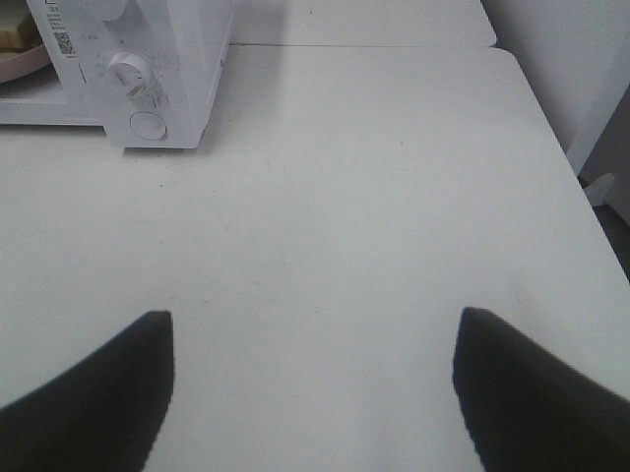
TCP correction for the microwave at column 168, row 88 = 13 centimetres to the left, 2 centimetres up
the microwave at column 168, row 88 camera distance = 47 centimetres
